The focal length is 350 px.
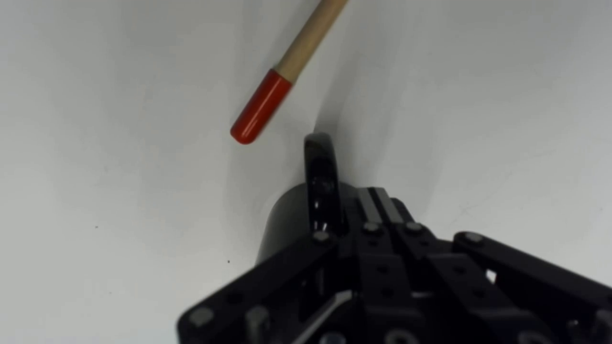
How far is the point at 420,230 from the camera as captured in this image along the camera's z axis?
12.7 centimetres

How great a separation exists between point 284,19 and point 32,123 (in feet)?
0.589

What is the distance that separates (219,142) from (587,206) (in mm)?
252

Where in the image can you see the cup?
(286, 222)

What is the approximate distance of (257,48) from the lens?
0.703 ft

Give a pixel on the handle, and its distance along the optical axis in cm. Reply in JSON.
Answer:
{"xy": [321, 174], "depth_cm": 16.4}

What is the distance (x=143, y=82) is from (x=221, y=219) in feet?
0.339

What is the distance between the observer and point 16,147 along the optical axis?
238 millimetres

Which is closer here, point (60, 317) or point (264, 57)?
point (264, 57)

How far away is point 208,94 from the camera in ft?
0.734

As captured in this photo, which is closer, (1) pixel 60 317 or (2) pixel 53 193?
(2) pixel 53 193

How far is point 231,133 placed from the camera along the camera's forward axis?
22.0cm

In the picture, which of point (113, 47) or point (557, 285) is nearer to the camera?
point (557, 285)

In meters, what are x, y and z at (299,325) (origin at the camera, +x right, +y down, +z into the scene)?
(-0.002, 0.046, 0.106)

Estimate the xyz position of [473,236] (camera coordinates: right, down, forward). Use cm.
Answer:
(5.9, 2.3, 12.4)

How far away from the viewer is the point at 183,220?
0.823 feet

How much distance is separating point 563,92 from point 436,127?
0.256ft

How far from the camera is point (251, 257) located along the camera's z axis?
0.258m

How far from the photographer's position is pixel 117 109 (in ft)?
0.748
